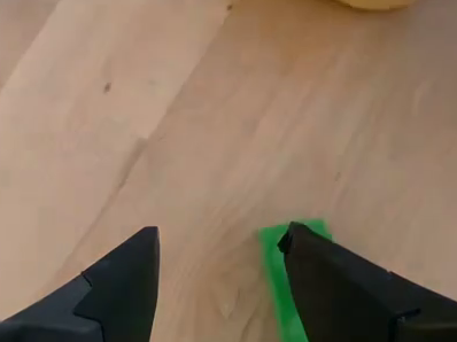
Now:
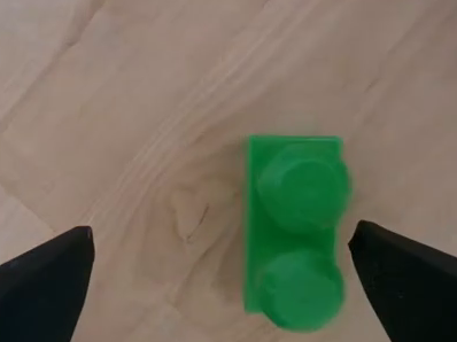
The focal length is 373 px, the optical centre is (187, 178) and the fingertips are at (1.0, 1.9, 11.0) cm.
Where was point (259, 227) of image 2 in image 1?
[282, 293]
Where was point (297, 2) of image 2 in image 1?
[273, 131]
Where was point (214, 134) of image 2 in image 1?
[234, 232]
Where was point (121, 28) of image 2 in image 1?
[155, 170]
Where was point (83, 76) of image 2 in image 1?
[133, 206]
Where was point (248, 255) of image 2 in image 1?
[280, 318]
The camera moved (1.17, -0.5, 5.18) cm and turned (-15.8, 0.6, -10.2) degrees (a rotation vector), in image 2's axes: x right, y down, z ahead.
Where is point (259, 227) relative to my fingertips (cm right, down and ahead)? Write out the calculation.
Same point in image 1: (282, 293)
Lens distortion: small
Without the rotation = (282, 293) rotated by (15.8, -0.6, 10.2) degrees = (261, 201)
Parallax in y = 201 − 227 = -26 px
Pixels from centre = 201 − 178 = 23 px
Depth = (focal length × move down − pixels from centre × move ahead) / parallax = (373 × (-0.5) − 23 × 5.18) / (-26) = (-186.5 − 119.14) / (-26) = -305.64 / (-26) = 11.8 cm
Right of the camera = (x − centre x) × depth / focal length = (259 − 187) × 11.8 / 373 = 2.3 cm
Down from the camera = (y − centre y) × depth / focal length = (227 − 178) × 11.8 / 373 = 1.6 cm
From the fingertips = (right, down, depth) − fingertips = (2.3, 1.6, 11.8) − (1.0, 1.9, 11.0) = (1.3, -0.3, 0.8) cm
Between the fingers? maybe
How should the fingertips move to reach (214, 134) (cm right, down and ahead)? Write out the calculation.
Same point in image 1: (234, 232)
Lens distortion: small
Without the rotation = (234, 232) rotated by (15.8, -0.6, 10.2) degrees = (229, 136)
Parallax in x = 229 − 214 = 15 px
Pixels from centre = 229 − 187 = 42 px
Depth = (focal length × move right − pixels from centre × move ahead) / parallax = (373 × 1.17 − 42 × 5.18) / 15 = (436.41 − 217.56) / 15 = 218.85 / 15 = 14.6 cm
Right of the camera = (x − centre x) × depth / focal length = (214 − 187) × 14.6 / 373 = 1.1 cm
Down from the camera = (y − centre y) × depth / focal length = (134 − 178) × 14.6 / 373 = -1.7 cm
From the fingertips = (right, down, depth) − fingertips = (1.1, -1.7, 14.6) − (1.0, 1.9, 11.0) = (0.1, -3.6, 3.6) cm
Between the fingers? no
